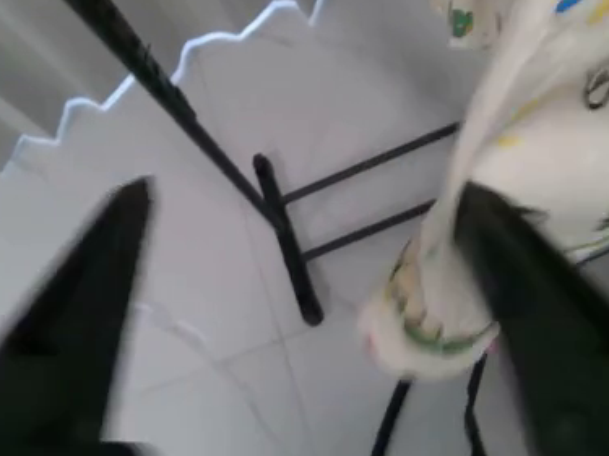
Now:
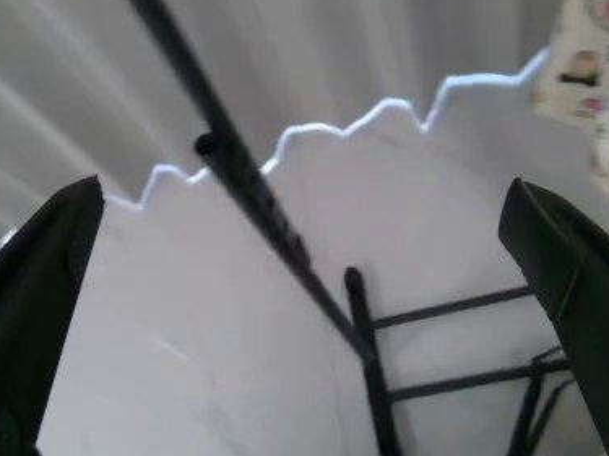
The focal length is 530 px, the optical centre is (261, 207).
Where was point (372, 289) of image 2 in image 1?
[279, 171]
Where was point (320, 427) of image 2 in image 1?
[247, 296]
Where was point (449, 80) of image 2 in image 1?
out of view
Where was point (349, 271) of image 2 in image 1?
[257, 158]
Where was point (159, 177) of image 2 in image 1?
[73, 111]
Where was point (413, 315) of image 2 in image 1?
[317, 185]
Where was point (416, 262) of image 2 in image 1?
[316, 140]
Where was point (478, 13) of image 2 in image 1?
out of view
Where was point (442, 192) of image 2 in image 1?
[333, 76]
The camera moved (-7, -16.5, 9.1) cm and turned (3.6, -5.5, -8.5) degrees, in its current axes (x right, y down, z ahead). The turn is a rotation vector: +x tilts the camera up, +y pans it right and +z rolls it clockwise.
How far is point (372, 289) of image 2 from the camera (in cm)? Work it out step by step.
Match in image 1: (279, 171)
Lens distortion: small
Without the rotation = (279, 171) rotated by (-3.6, 5.5, 8.5) degrees = (333, 211)
Disparity in y = 211 - 289 = -78 px
Pixels from centre = 211 - 207 = 4 px
Depth = (focal length · move down - pixels from centre · move ahead) / disparity = (530 · (-16.5) - 4 · 9.1) / (-78) = (-8745 - 36.4) / (-78) = -8781.4 / (-78) = 112.6 cm
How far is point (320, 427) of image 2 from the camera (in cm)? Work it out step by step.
Match in image 1: (247, 296)
Lens distortion: small
Without the rotation = (247, 296) rotated by (-3.6, 5.5, 8.5) degrees = (282, 331)
Disparity in y = 331 - 427 = -96 px
Pixels from centre = 331 - 207 = 124 px
Depth = (focal length · move down - pixels from centre · move ahead) / disparity = (530 · (-16.5) - 124 · 9.1) / (-96) = (-8745 - 1128.4) / (-96) = -9873.4 / (-96) = 102.8 cm
